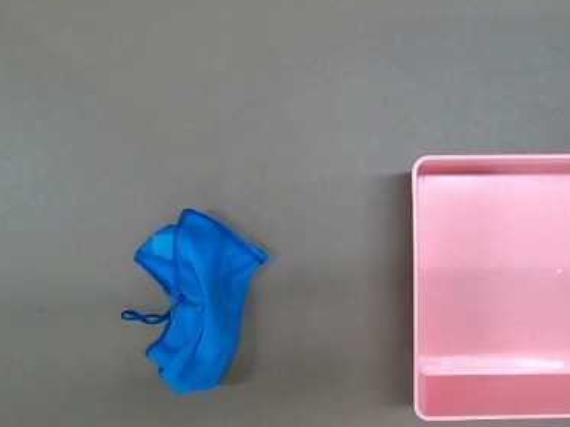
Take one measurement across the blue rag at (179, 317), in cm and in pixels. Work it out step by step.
True span ~ 16.9 cm
Opposite edges: (160, 373), (213, 219)
Span in pixels = sqrt((213 - 160)**2 + (373 - 219)**2) = 163 px
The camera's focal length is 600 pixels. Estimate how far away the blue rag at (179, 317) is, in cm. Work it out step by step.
Depth = focal length * true span / span in pixels = 600 * 16.9 / 163 = 62.2 cm
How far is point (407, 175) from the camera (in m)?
0.611
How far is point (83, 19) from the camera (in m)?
0.592
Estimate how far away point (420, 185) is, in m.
0.610
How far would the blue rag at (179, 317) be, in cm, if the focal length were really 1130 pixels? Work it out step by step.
Depth = focal length * true span / span in pixels = 1130 * 16.9 / 163 = 117.2 cm
